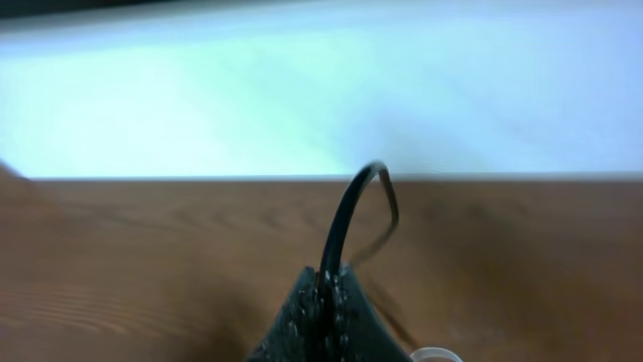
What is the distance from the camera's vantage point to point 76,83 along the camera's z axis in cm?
59.7

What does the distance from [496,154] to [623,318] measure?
315 mm

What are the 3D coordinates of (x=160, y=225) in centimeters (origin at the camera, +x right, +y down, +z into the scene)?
(-35.0, 10.3, 72.0)

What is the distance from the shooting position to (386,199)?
68.1cm

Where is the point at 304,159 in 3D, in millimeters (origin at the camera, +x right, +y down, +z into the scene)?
(-28, -42, 689)

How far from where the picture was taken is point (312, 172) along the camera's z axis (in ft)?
2.369

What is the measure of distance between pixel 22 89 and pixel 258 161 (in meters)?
0.468

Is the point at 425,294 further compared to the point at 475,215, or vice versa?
the point at 475,215

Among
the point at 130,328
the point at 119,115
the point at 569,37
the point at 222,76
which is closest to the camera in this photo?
the point at 569,37

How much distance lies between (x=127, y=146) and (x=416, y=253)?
0.651 meters

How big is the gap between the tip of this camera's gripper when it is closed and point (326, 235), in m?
0.559

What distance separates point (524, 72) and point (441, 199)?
0.275m

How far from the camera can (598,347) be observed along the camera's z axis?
0.477 metres

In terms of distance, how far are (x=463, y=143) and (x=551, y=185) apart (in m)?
0.216

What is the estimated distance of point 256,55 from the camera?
0.512m

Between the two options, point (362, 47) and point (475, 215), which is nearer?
point (362, 47)

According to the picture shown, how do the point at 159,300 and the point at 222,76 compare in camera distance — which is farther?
the point at 159,300

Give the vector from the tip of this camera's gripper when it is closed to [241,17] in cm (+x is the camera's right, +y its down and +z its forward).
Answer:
(-11.1, -26.9, 37.6)

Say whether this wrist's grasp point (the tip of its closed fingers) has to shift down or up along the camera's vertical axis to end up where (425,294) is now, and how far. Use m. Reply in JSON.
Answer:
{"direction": "down", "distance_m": 0.161}

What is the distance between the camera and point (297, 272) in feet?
2.003

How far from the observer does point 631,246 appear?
21.92 inches

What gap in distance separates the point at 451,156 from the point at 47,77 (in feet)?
2.540

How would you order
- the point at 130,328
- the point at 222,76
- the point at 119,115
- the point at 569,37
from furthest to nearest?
the point at 119,115, the point at 130,328, the point at 222,76, the point at 569,37

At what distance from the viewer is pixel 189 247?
67.5cm

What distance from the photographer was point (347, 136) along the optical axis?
2.057ft

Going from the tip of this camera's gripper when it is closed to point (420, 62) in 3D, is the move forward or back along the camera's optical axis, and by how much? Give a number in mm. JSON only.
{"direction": "forward", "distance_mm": 397}

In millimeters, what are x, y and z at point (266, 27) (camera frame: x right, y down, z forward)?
(-76, -222, 476)
